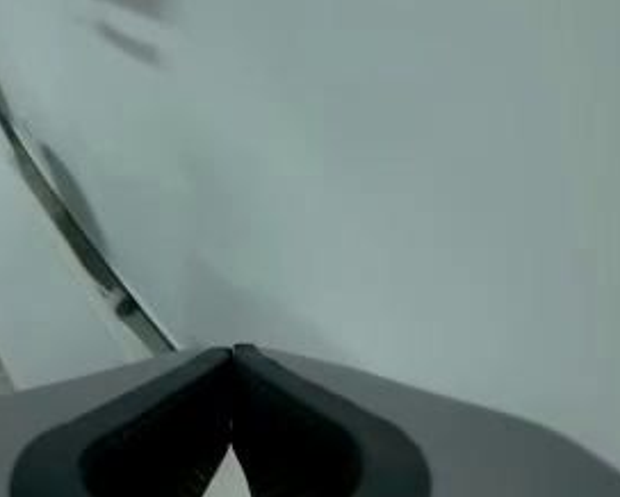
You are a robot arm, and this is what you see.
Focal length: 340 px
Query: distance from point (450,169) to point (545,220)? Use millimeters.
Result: 60 millimeters
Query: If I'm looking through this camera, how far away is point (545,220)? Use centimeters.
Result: 17.9 centimeters
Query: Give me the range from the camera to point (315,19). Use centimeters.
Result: 18.5 centimeters
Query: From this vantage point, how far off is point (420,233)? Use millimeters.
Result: 237 millimeters
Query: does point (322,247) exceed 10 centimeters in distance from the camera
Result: Yes
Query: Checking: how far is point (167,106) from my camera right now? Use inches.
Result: 13.0 inches
